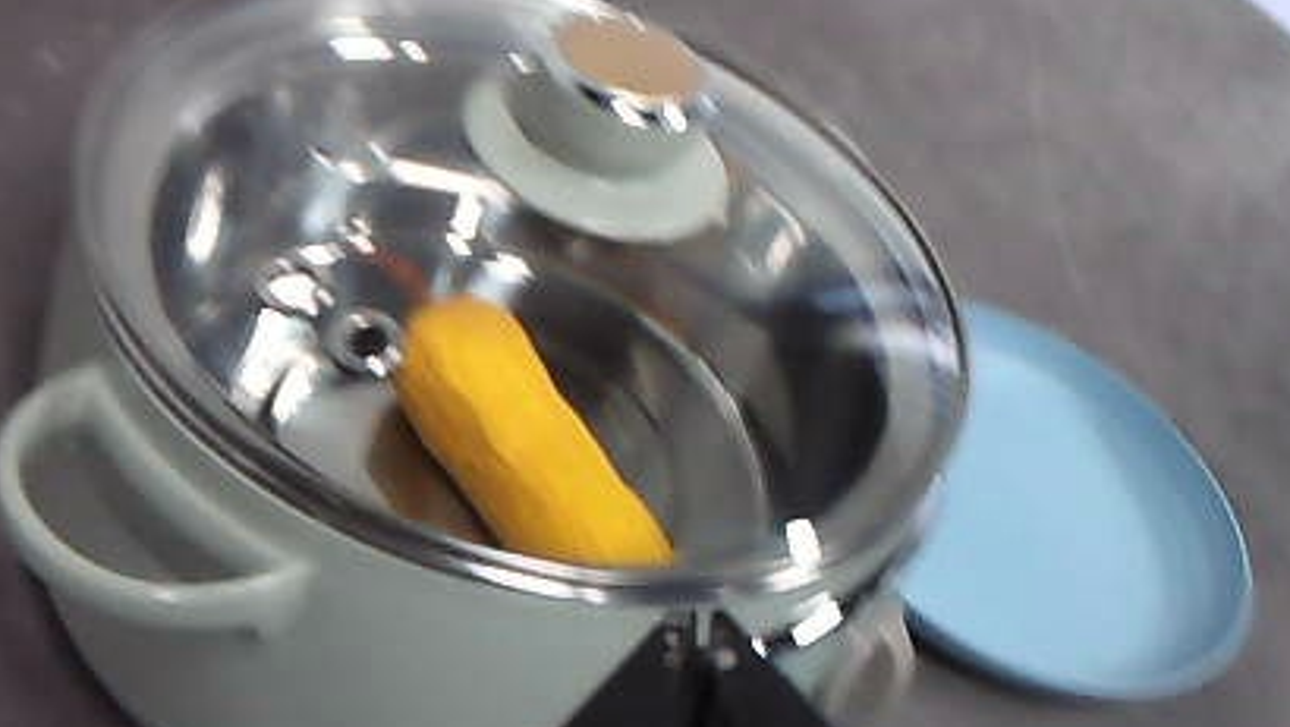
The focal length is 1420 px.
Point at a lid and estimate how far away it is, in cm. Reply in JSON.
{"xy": [335, 146], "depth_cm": 41.3}
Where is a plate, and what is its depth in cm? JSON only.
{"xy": [1083, 571], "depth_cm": 55.8}
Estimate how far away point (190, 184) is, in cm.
37.0
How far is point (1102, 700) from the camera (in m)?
0.516
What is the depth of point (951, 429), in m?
0.384
